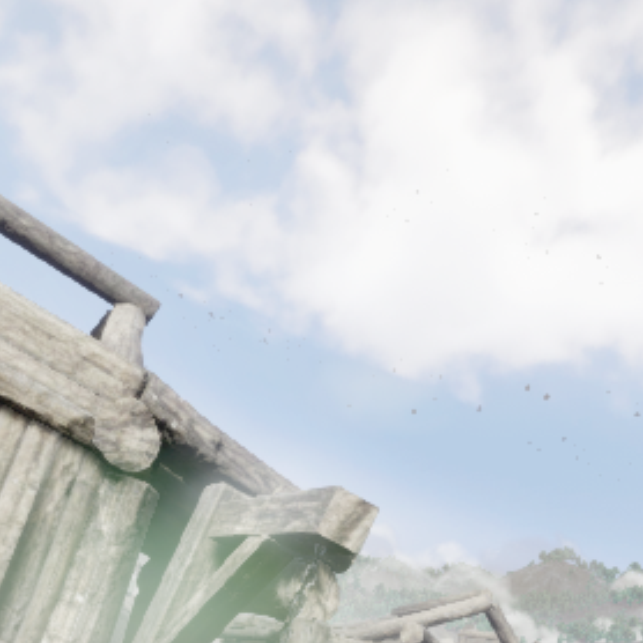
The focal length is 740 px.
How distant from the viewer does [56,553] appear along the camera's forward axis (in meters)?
5.33

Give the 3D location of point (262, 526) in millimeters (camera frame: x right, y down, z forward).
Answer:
(-247, 872, 2995)

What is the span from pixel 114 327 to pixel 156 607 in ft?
19.0

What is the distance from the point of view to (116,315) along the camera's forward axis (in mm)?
9892

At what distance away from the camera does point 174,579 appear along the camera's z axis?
350cm

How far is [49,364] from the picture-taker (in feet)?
19.0

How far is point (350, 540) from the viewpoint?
2.57m

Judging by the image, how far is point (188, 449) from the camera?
6083mm

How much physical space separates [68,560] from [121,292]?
6.17 m

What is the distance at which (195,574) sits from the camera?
11.4ft

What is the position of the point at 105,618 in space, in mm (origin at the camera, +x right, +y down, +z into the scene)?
(-1615, 2238, 5243)

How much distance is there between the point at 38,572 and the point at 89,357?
5.66 feet

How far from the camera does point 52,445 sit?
557cm

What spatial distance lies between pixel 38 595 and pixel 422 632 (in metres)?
8.72

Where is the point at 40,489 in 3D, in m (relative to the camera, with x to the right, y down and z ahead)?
(-2.11, 1.29, 5.44)

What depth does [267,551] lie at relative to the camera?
295cm

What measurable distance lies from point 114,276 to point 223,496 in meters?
7.98
